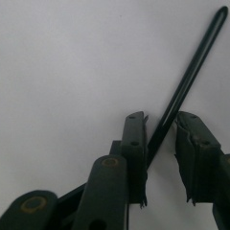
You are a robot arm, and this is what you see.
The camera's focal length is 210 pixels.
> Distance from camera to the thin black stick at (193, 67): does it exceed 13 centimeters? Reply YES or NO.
NO.
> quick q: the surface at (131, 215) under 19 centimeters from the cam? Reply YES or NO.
YES.
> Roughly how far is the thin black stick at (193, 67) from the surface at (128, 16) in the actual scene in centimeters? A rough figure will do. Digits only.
4
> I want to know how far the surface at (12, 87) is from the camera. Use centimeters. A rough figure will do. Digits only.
12
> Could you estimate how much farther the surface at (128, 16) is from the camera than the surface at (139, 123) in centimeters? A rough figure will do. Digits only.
2
